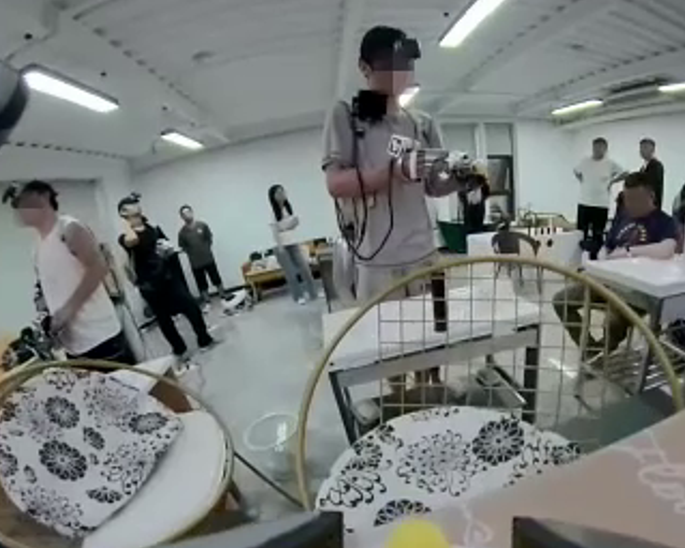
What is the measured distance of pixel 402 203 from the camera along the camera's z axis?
1293mm

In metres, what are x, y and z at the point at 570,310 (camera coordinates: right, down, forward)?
(1.440, 0.173, 1.737)

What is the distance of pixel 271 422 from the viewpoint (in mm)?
1601

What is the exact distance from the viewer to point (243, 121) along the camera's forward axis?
5.034 m

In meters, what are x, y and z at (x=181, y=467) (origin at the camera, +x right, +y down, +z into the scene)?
(-0.353, 0.371, 0.582)

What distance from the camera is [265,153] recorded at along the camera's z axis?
5.460 meters

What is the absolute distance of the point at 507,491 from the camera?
171 mm

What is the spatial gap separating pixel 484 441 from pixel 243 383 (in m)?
2.497

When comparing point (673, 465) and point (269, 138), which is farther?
point (269, 138)

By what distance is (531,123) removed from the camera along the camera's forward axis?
520.4cm

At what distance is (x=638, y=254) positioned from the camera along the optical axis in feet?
4.244

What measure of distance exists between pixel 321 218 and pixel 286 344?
3013mm

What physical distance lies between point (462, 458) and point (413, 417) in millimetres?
112

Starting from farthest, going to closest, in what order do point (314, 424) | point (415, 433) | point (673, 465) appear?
point (314, 424), point (415, 433), point (673, 465)

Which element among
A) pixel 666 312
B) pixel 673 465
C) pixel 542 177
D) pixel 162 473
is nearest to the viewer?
pixel 673 465

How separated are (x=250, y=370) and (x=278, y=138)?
400.1cm

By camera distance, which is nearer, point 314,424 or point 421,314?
point 421,314

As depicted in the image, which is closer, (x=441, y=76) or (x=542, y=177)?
(x=441, y=76)

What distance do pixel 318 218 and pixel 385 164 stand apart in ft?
15.026

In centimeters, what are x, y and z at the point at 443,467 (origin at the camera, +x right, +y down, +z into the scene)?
(14.1, 28.3, 40.2)

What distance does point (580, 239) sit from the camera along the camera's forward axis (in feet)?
11.696

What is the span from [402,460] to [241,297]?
4.649 metres

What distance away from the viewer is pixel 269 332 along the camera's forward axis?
3.667 meters
